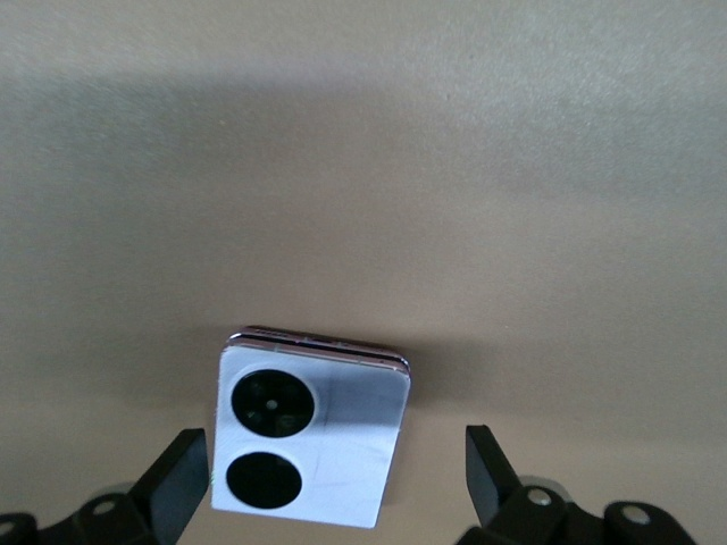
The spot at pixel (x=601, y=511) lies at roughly 8.3 in from the camera.
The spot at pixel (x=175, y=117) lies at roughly 5.9 in from the camera.
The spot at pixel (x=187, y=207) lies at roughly 6.3 in from the camera.
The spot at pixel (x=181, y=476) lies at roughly 5.0 in from the camera.
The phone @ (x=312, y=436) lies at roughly 6.9 in from the camera.
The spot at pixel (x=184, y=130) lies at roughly 5.9 in from the camera.
